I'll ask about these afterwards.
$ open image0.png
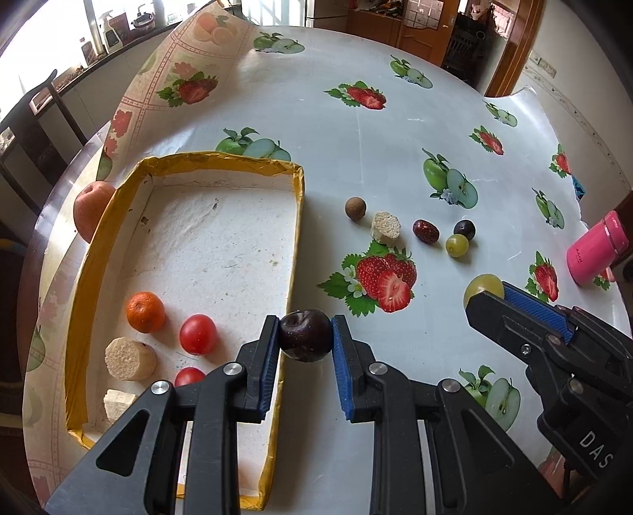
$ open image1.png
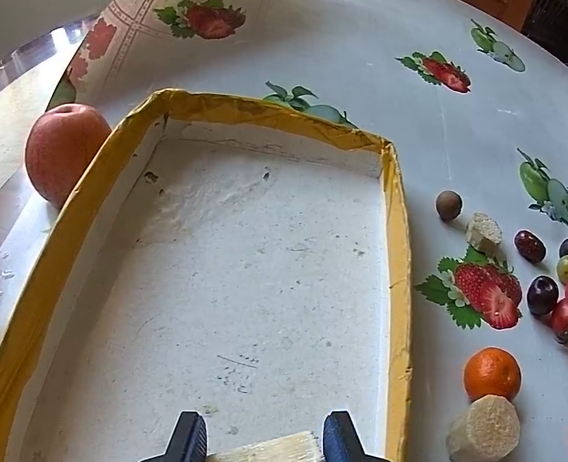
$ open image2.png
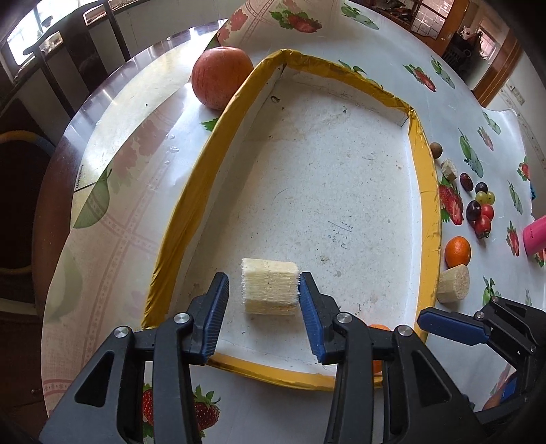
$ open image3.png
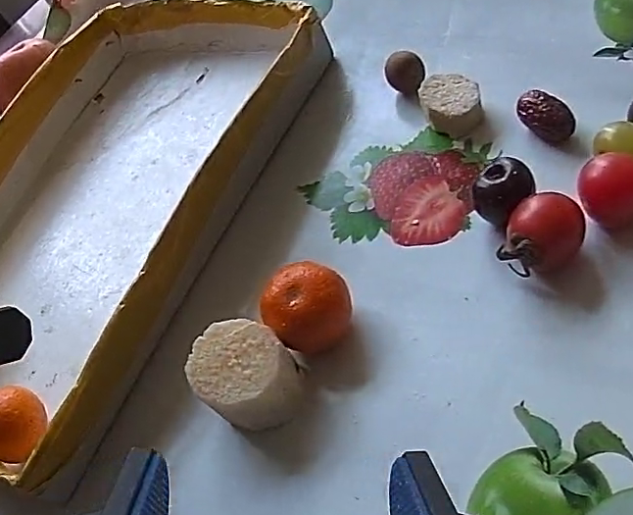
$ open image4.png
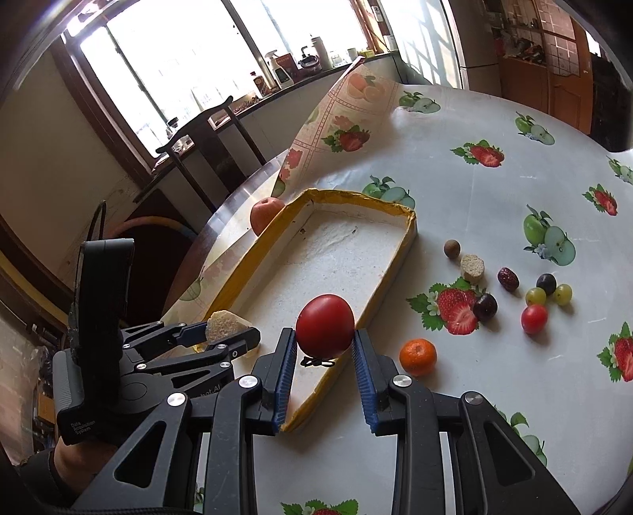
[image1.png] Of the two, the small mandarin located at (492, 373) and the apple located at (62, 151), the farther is the apple.
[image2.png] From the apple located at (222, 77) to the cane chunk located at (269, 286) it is 7.1 in.
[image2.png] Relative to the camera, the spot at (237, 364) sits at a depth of 3.5 in.
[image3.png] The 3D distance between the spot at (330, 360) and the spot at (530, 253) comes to 3.5 in.
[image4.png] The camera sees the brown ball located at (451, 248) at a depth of 10.2 in.
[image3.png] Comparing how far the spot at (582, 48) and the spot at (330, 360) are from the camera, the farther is the spot at (582, 48).
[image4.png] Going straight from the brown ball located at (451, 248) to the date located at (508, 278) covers 3.1 in.
